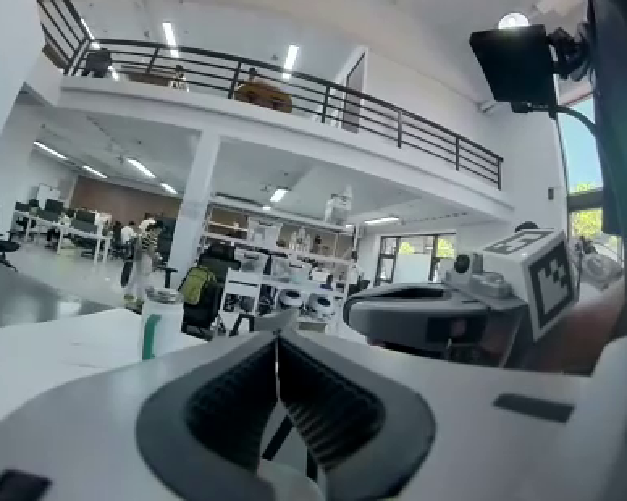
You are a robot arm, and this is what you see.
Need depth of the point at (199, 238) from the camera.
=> Roughly 274.3 centimetres from the viewpoint.
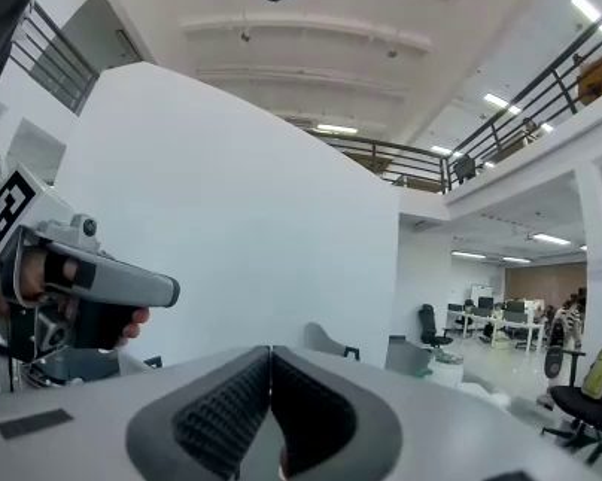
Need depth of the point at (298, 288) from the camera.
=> Roughly 182.8 centimetres from the viewpoint.
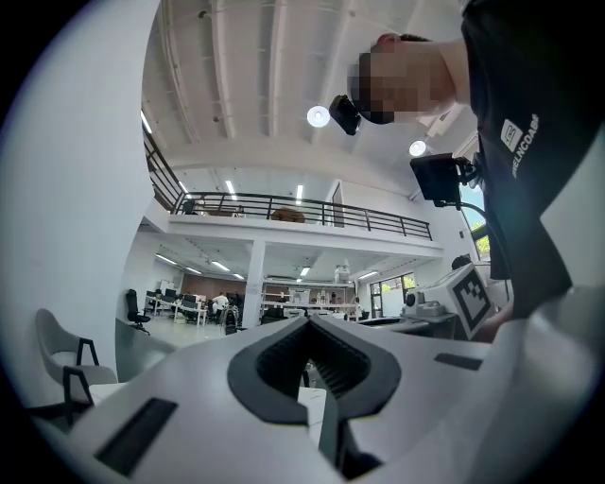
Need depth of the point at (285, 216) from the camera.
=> Roughly 376.0 centimetres from the viewpoint.
